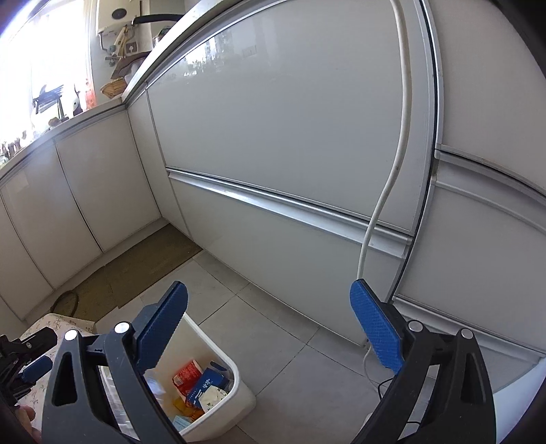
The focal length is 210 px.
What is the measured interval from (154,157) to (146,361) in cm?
83.1

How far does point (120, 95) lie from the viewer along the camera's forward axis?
0.68 meters

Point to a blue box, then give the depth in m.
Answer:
(206,384), 0.365 m

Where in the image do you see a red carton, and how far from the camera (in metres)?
[186,374], 0.395 metres

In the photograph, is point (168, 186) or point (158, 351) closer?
point (158, 351)

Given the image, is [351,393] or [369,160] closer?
[369,160]

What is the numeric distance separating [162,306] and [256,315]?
0.59 m

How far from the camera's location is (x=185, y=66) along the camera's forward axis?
1.057 ft

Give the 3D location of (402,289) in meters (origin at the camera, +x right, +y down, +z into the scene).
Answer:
(0.193, 0.092, 0.250)

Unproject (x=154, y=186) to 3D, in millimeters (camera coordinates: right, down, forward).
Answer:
(-549, -188, 896)

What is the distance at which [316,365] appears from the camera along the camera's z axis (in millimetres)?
452

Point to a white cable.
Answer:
[385, 191]

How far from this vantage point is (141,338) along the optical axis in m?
0.06

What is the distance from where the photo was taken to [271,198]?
353 millimetres

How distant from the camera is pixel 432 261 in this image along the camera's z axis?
19.8cm

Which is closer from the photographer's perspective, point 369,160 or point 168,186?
point 369,160

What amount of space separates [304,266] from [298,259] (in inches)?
0.72

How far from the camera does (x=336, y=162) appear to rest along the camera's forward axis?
23.9cm

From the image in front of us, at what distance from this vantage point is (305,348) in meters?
0.50

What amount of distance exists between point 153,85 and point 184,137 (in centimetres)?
23.8
